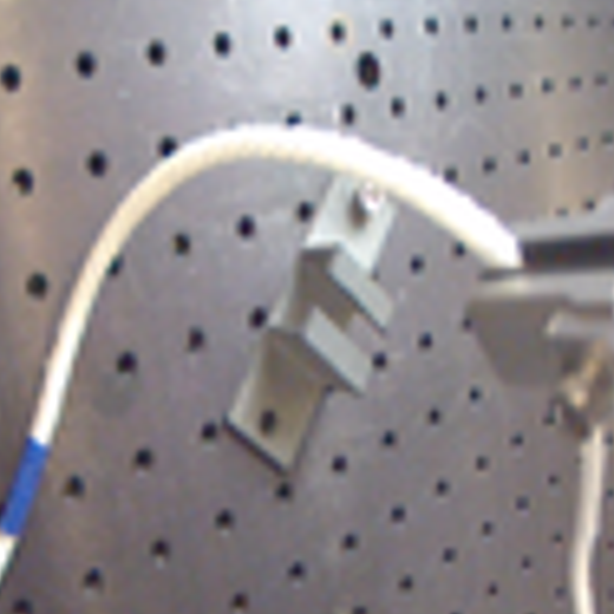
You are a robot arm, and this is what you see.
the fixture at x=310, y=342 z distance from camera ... 21.9 centimeters
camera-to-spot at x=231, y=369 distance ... 23.4 centimeters
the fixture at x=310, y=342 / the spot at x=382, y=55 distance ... 9.9 centimeters
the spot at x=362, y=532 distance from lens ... 26.4 centimeters
